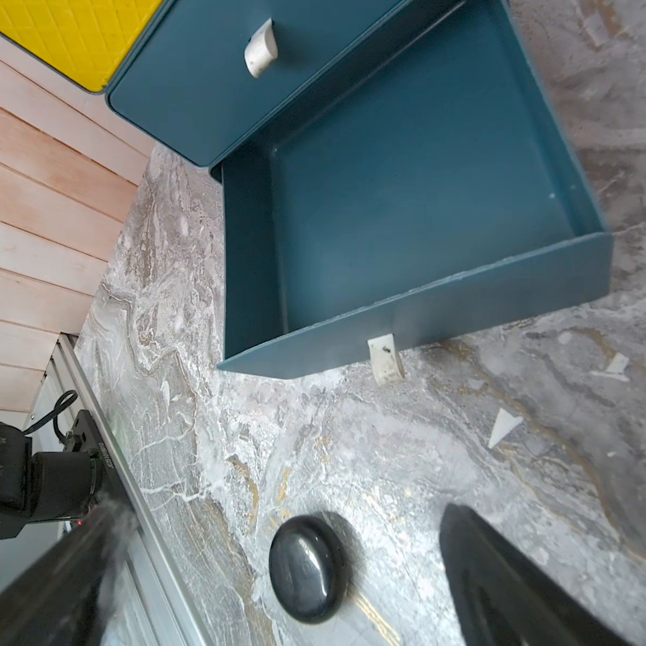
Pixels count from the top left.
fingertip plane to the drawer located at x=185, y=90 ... 0.174 m
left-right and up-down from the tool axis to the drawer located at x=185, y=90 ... left: 0.059 m, then up: 0.104 m
